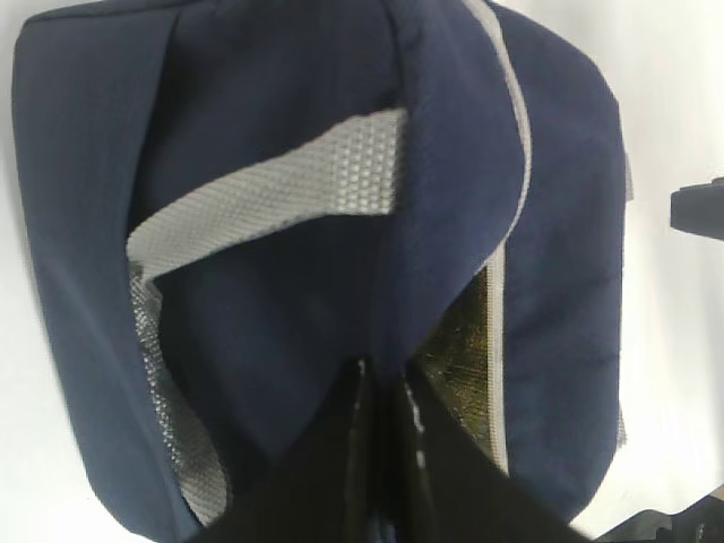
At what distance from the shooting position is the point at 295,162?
0.106 m

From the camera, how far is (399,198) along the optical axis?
10.4 cm

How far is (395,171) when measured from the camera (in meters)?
0.103

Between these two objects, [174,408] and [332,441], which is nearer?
[332,441]

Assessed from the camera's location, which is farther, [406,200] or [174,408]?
[174,408]

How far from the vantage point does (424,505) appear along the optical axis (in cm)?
6.8

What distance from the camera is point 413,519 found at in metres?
0.068

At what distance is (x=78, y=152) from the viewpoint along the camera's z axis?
0.164 meters

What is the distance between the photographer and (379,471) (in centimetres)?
9.8

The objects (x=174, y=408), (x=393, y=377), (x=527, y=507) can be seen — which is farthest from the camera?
(x=174, y=408)

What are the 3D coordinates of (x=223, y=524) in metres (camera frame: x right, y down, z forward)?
(-0.016, 0.031, 0.064)

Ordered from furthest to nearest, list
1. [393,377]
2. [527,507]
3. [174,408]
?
[174,408]
[393,377]
[527,507]

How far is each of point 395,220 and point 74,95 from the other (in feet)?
0.380

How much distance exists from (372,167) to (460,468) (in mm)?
53

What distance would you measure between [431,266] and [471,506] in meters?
0.050

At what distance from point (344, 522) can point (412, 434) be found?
23 mm

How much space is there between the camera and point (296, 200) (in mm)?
108

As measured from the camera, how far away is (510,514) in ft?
0.216

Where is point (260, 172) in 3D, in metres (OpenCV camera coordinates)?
(-0.020, -0.016, 0.111)

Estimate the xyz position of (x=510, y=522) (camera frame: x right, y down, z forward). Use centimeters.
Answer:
(1.7, 3.1, 6.4)

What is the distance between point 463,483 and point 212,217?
76 mm

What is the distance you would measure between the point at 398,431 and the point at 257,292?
0.211ft

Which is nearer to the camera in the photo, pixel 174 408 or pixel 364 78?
pixel 364 78
